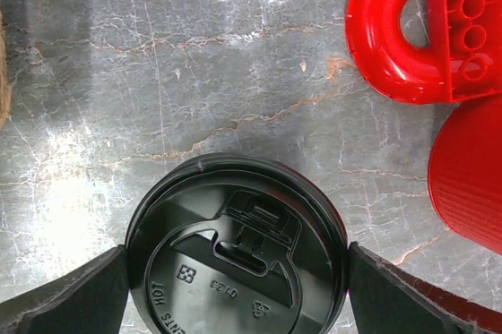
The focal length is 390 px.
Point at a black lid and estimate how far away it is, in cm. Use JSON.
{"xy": [237, 240], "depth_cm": 13.6}
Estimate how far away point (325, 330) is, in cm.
14.6
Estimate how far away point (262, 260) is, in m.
0.137
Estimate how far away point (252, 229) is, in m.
0.135
